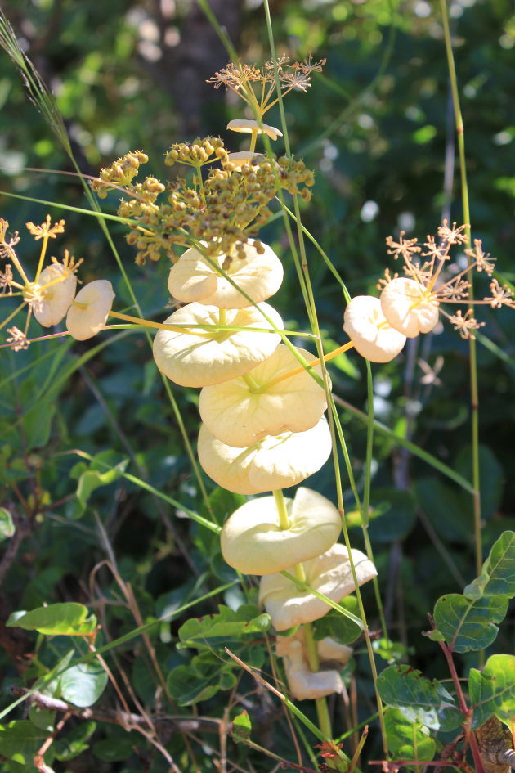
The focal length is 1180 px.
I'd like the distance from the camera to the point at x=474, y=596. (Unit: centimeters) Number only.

53

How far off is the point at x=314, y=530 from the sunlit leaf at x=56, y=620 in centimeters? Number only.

15

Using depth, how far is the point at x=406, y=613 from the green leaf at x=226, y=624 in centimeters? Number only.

27

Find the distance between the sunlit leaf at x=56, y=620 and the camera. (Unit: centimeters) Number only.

60

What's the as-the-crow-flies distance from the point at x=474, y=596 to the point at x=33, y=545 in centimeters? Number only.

34

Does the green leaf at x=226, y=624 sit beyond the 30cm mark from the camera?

yes

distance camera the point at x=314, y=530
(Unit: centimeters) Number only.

55

